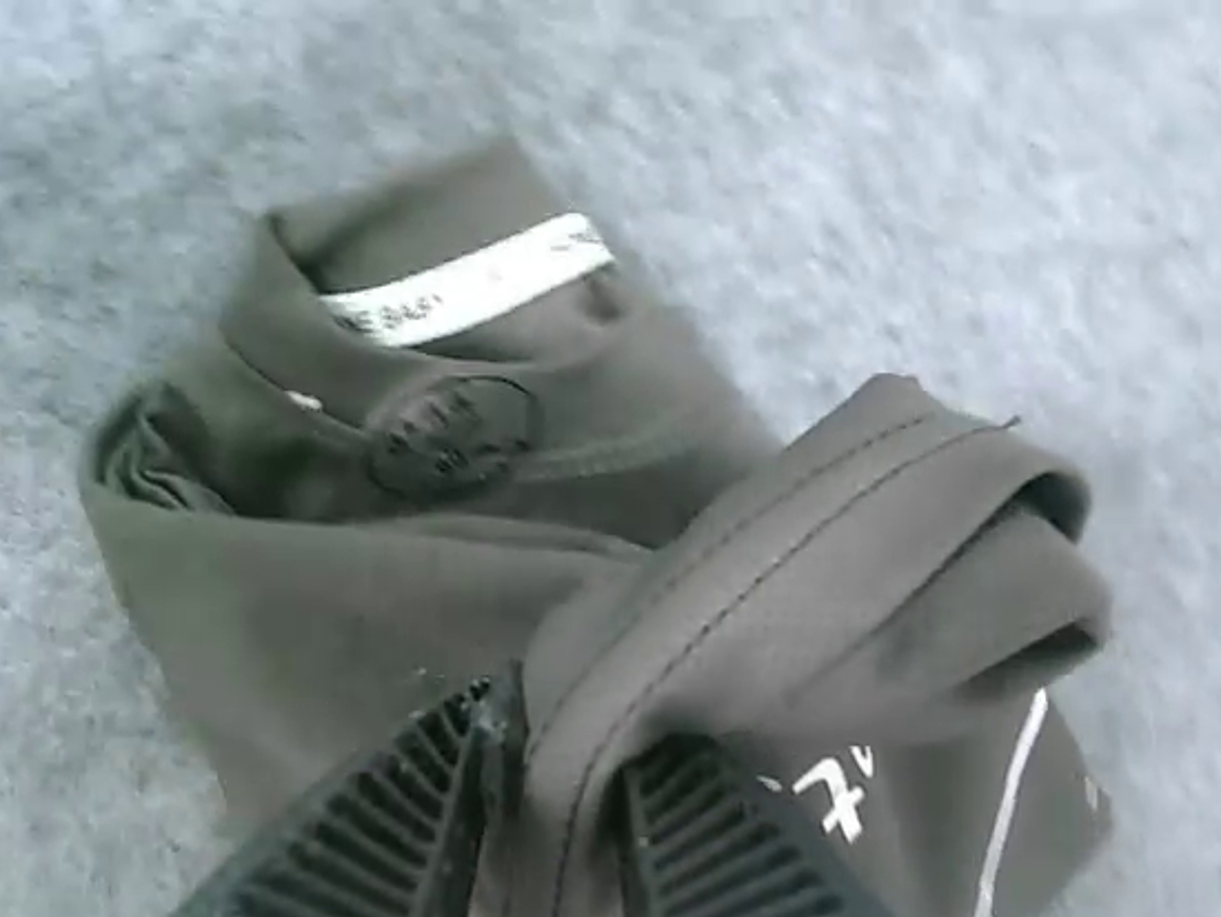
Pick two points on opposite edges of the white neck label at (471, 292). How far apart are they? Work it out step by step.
True size ≈ 1.2 cm
Opposite edges: (459, 255), (482, 322)
Apparent size = √((482 − 459)² + (322 − 255)²) = 71 px
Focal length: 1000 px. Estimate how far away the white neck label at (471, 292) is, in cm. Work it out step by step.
Distance = focal length × true size / apparent size = 1000 × 1.2 / 71 = 16.9 cm
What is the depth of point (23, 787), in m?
0.19
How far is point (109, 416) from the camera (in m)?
0.17
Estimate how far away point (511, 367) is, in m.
0.17
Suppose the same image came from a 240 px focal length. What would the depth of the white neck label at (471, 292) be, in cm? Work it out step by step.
Distance = focal length × true size / apparent size = 240 × 1.2 / 71 = 4.1 cm
